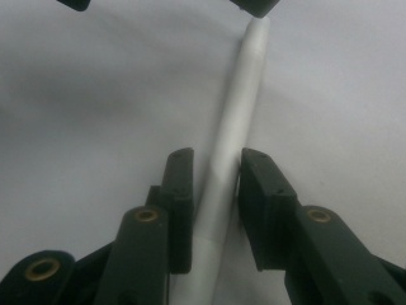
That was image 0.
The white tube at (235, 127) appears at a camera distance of 10 centimetres.
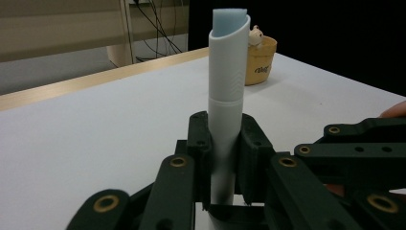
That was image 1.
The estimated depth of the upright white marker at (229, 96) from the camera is 8 centimetres.
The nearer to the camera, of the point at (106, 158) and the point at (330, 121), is the point at (106, 158).
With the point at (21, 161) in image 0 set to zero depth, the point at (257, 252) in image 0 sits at -4 centimetres.
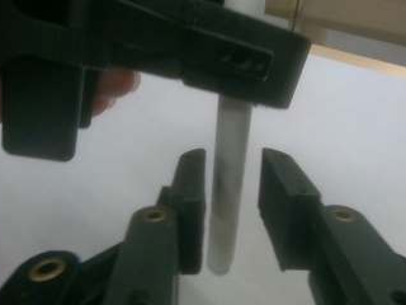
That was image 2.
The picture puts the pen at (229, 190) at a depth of 13 centimetres.
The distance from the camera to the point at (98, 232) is 18 centimetres.
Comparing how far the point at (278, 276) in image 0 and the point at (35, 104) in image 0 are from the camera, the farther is the point at (35, 104) in image 0.
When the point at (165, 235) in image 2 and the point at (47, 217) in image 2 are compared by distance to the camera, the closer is the point at (165, 235) in image 2.
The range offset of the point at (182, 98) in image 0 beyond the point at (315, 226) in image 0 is 7 centimetres.
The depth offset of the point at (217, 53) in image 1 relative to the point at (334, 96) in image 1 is -32 centimetres.
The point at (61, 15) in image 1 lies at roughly 127 centimetres from the camera.
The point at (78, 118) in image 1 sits 30 centimetres from the camera.
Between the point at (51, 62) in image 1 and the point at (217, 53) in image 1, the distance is 248 centimetres.
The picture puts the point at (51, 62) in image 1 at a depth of 200 centimetres.
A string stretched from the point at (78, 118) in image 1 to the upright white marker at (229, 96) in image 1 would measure 29 centimetres.
